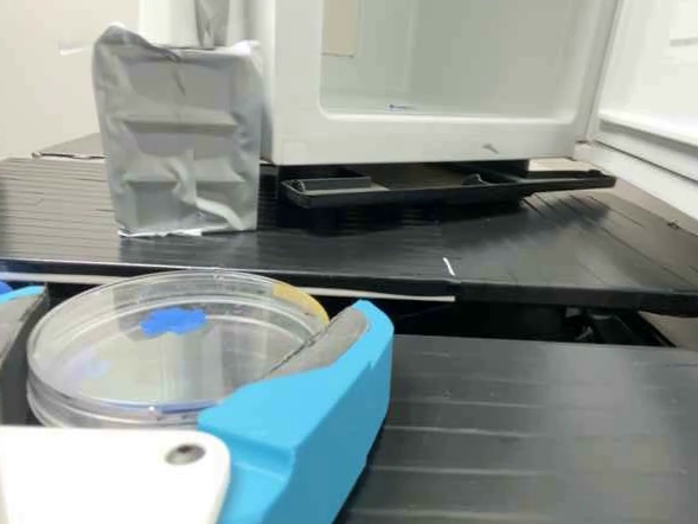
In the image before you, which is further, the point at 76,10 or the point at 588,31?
the point at 76,10

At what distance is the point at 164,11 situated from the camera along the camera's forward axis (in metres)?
0.294

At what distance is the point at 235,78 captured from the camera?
317 millimetres

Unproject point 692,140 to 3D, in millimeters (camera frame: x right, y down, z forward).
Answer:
(195, -69, 296)

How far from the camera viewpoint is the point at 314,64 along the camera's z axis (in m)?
0.348

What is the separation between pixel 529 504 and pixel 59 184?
0.444 meters

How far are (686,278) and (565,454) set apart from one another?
210 millimetres

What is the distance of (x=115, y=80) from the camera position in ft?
0.981

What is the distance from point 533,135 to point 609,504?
0.392 metres

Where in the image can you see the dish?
[123, 377]

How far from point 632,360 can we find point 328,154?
241 millimetres

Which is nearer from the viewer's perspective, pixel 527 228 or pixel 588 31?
pixel 527 228

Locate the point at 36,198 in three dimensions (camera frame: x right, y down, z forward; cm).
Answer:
(-23.8, -4.8, 40.0)

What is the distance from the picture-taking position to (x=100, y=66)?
29.4 centimetres

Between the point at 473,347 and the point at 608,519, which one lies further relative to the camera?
the point at 473,347

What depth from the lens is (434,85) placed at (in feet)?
2.177

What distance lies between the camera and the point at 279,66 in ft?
1.108

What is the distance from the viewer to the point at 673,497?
142mm
